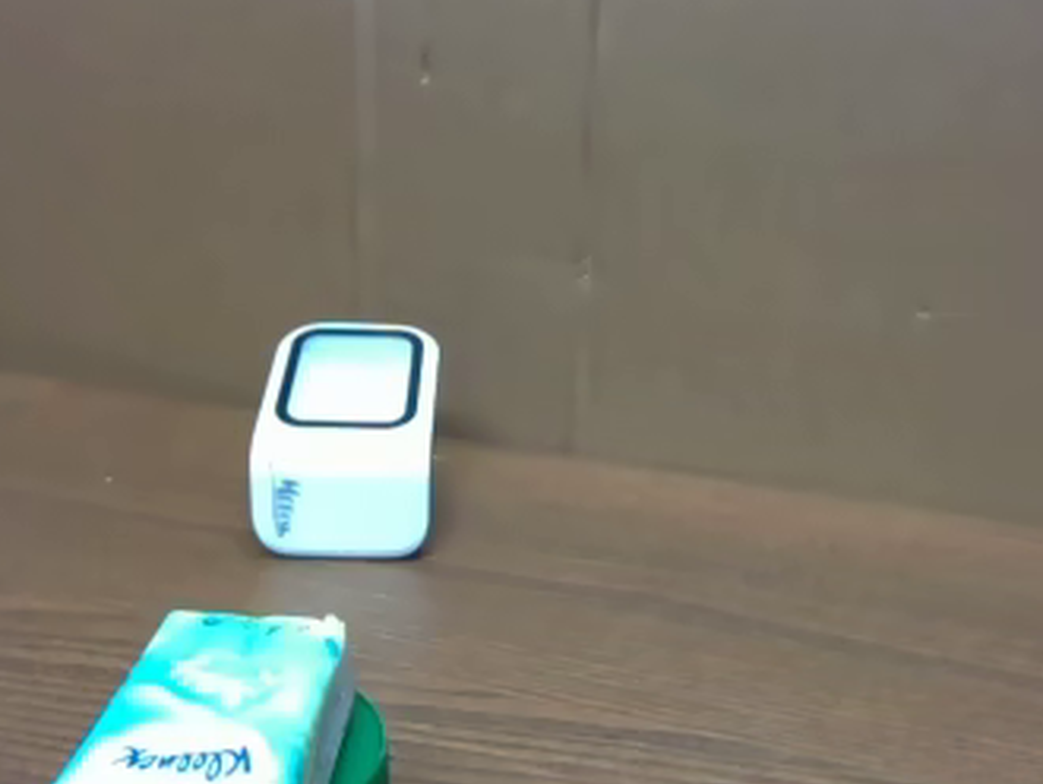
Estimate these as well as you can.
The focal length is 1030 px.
Would lifting the tissue pack straight up in the picture leave it on the right side of the image?
a. yes b. no

b.

Which way should the tissue pack slide to reach the farther side edge of the photo, left or right?
a. right b. left

a.

To set a sponge in the same half of the image as the scanner, should the robot put it in the right or left half?
a. right b. left

b.

With col = int(2 * x / width), which index would the scanner get, column 1 or column 0?
a. column 0 b. column 1

a.

